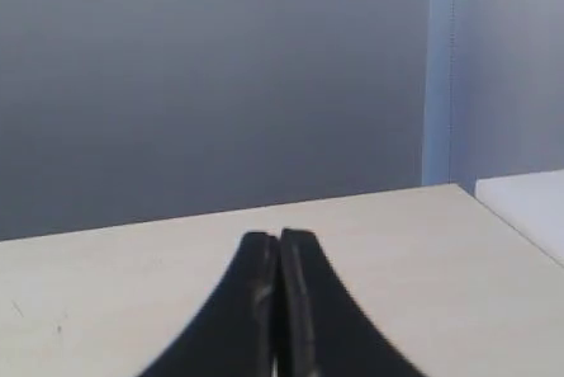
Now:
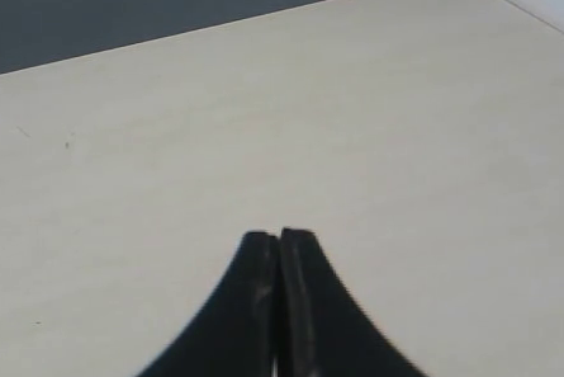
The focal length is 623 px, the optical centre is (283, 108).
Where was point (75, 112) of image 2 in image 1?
[71, 291]
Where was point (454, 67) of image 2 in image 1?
[452, 287]
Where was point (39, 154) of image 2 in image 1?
[29, 335]
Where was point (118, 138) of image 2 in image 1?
[111, 327]
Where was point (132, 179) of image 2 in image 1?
[119, 376]
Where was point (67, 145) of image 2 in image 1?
[58, 328]
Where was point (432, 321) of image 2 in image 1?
out of view
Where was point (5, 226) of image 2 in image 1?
out of view
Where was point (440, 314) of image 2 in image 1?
out of view
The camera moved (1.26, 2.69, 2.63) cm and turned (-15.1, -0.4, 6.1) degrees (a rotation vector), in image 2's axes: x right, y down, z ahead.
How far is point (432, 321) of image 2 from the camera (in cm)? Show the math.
Match in image 1: out of view, so can't triangulate
Depth by eye ≈ 32.7 cm
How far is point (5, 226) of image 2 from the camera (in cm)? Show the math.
Match in image 1: out of view, so can't triangulate
Depth by eye ≈ 44.0 cm
